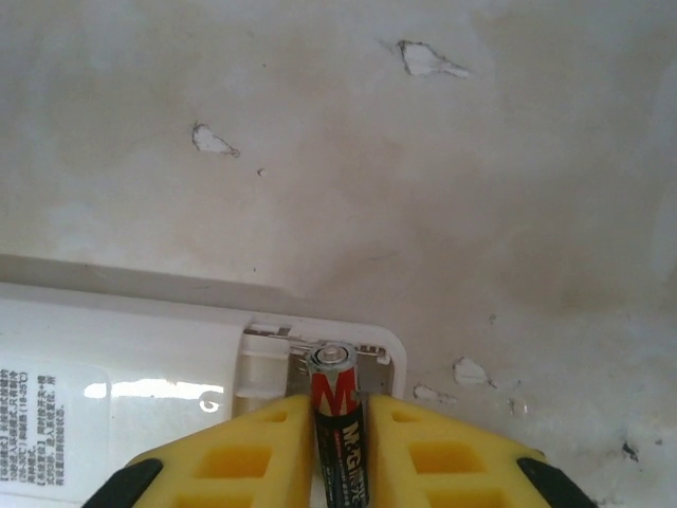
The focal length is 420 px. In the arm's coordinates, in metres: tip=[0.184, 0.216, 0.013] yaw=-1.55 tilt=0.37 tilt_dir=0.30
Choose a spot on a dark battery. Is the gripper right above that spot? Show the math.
Dark battery: pixel (332, 362)
Where the gripper would land: (341, 415)
Error right in the image ≈ -0.001 m
Error up in the image ≈ 0.016 m
Image right, in the arm's axes = (cos(yaw), sin(yaw)) = (cos(-1.55), sin(-1.55)) = (0.021, -1.000)
Image up, in the arm's axes = (-sin(yaw), cos(yaw)) = (1.000, 0.021)
Move = error right × image right + error up × image up = -0.001 × (0.021, -1.000) + 0.016 × (1.000, 0.021) = (0.016, 0.001) m
Target = tip + move = (0.184, 0.216) + (0.016, 0.001) = (0.200, 0.217) m
Length of the move = √(0.016² + 0.001²) = 0.016 m
Lined up (within 0.02 m)? 0.016 < 0.02, so yes
